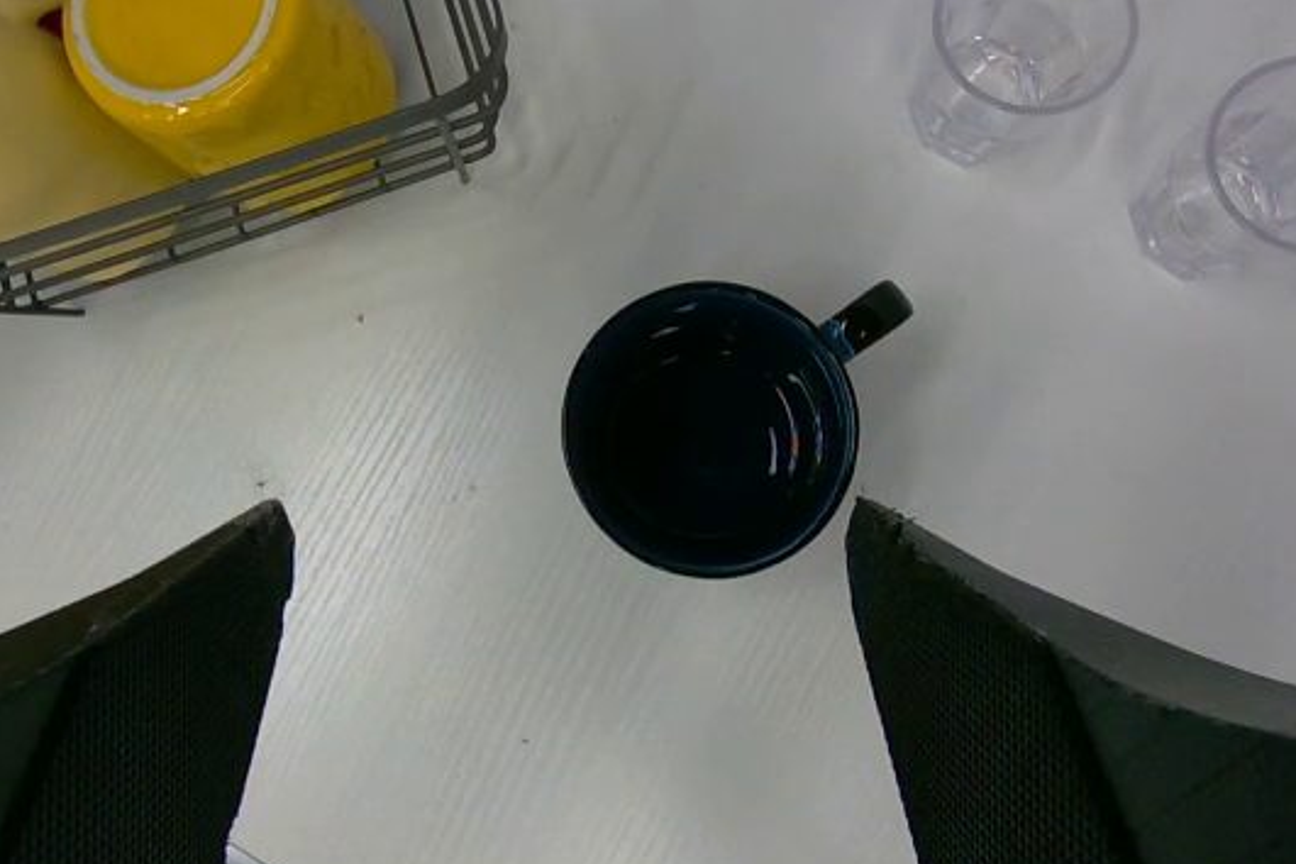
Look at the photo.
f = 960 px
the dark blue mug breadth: 8.8 cm
